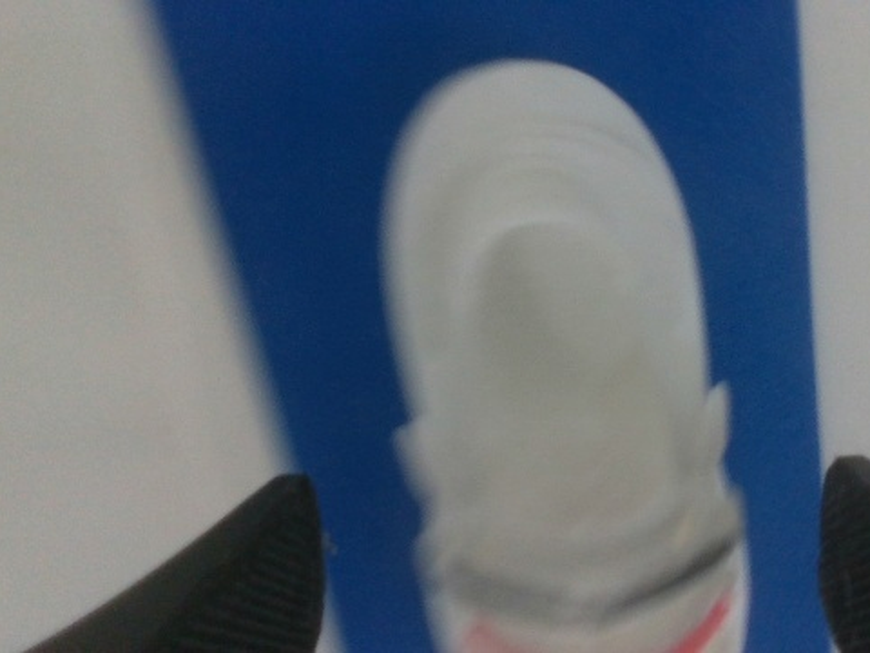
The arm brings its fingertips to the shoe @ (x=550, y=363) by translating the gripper 0.2 inches to the left, 0.3 inches up and 1.6 inches forward.
